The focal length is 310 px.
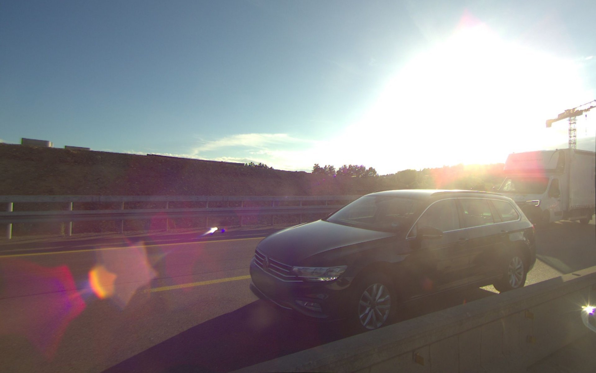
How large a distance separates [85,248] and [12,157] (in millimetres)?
12238

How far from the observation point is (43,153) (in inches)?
617

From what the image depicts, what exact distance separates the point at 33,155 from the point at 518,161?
23.7 meters

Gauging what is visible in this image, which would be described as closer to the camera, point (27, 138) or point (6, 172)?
point (6, 172)

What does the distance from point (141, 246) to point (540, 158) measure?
16.2 metres

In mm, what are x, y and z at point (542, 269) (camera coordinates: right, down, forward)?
(3906, 1242, 4924)

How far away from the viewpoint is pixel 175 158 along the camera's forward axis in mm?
19275

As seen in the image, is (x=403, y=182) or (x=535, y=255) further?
(x=403, y=182)

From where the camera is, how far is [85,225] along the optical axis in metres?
12.9

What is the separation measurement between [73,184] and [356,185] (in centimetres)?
1803

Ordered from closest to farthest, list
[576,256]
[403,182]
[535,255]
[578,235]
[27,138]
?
[535,255], [576,256], [578,235], [27,138], [403,182]

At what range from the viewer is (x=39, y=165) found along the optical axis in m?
14.9

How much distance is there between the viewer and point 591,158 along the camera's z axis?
47.8 ft

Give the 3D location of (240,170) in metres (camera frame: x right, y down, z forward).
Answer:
(-3.98, -1.16, 20.45)

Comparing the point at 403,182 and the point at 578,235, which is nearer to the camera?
the point at 578,235

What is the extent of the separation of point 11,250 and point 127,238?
2318 mm

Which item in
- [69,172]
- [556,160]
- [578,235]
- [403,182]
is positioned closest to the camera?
[578,235]

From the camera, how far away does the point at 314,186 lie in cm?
2220

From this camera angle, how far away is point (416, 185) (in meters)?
29.4

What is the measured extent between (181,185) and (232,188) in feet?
9.80

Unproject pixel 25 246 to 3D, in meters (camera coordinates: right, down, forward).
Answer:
(-6.56, 1.31, 7.30)

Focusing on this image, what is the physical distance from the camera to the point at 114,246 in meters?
7.34

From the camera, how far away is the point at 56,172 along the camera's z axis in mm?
14881
